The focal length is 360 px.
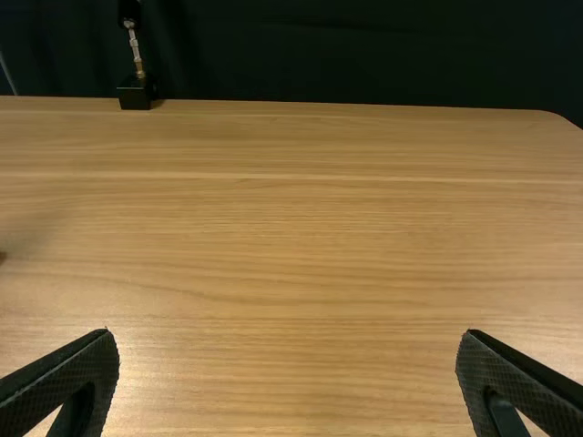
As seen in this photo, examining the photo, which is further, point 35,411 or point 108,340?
point 108,340

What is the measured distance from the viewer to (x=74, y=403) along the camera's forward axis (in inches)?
3.25

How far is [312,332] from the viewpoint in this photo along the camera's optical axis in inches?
10.00

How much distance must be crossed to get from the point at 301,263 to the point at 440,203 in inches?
7.07

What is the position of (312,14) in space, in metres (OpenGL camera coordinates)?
(0.046, 0.351, -0.597)

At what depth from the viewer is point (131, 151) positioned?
0.45 metres

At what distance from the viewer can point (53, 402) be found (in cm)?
7.1

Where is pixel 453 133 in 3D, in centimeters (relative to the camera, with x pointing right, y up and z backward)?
(24.7, 12.8, -51.8)

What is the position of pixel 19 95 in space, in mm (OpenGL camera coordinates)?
(-512, 241, -672)

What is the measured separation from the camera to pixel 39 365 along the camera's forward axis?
71mm

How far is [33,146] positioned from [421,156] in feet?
1.65

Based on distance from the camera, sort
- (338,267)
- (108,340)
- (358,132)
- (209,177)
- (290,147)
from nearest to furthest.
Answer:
(108,340) < (338,267) < (209,177) < (290,147) < (358,132)

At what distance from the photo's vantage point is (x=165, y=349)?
9.46 inches

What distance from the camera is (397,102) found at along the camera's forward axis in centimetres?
67.9

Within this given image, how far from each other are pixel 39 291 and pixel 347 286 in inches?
9.61

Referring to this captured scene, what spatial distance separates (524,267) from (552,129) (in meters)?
0.35

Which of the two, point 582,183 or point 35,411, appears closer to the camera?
point 35,411

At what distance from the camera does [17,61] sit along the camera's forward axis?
2.108 feet

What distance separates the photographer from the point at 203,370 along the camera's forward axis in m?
0.23

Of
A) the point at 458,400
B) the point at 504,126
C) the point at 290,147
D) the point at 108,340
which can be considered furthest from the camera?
the point at 504,126

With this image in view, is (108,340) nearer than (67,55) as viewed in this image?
Yes

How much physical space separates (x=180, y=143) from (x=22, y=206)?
19.2cm

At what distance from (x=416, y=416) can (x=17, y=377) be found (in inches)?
8.42
